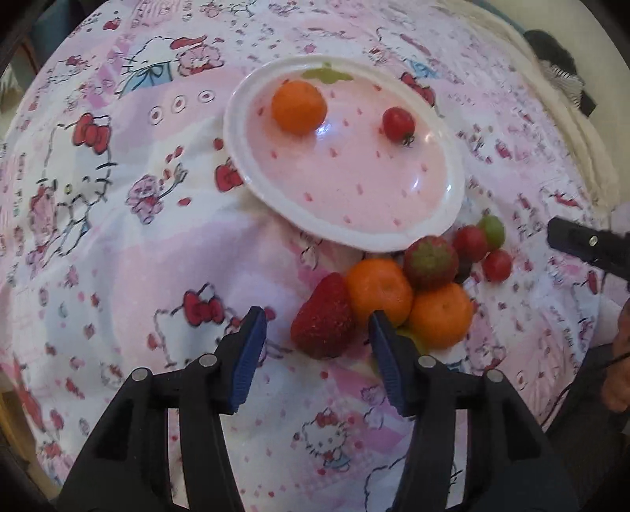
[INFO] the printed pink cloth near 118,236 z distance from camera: 106 mm
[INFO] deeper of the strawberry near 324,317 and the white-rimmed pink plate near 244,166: the white-rimmed pink plate
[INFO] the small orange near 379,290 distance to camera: 123 mm
